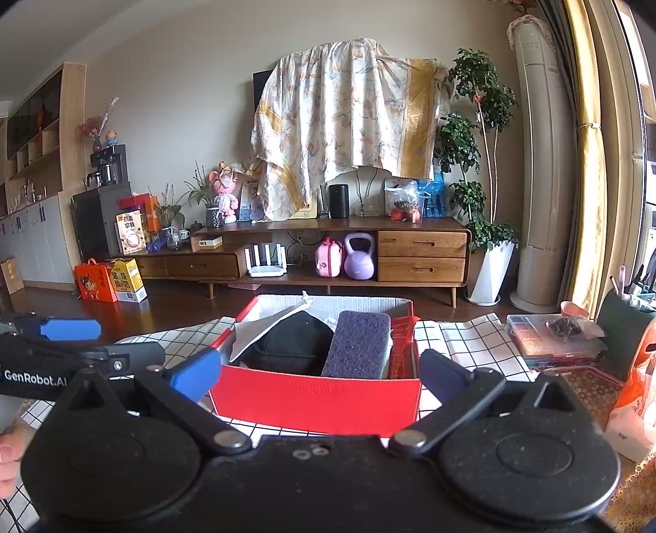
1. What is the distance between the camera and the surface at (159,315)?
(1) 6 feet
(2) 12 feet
1
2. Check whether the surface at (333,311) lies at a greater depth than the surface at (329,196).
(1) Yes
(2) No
2
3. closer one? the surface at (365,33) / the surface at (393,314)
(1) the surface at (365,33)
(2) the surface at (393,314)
2
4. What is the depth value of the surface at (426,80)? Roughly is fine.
5 feet
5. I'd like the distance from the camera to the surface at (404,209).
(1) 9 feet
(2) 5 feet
2
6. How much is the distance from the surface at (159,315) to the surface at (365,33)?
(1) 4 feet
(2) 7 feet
2
